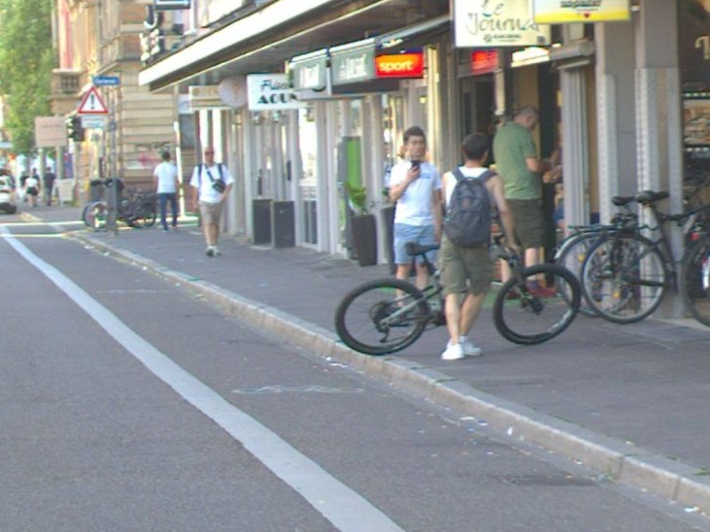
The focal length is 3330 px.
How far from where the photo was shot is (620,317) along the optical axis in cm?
2763

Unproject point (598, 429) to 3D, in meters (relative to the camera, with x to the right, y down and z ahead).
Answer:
(1.33, 0.88, 18.13)

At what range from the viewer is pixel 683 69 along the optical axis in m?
26.7

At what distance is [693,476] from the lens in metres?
15.0

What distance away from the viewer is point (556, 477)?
1613 cm

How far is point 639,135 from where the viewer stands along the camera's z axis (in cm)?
2833

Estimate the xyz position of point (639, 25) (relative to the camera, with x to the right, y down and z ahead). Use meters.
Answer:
(2.29, -1.92, 26.73)

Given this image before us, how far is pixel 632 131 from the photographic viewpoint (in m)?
28.3

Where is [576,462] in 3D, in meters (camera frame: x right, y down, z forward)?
(1.14, 1.01, 17.21)

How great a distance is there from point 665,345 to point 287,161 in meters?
35.6

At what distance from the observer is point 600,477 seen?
16165 millimetres

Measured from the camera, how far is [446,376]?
22.8 meters

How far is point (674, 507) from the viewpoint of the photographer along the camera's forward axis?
14.8 metres
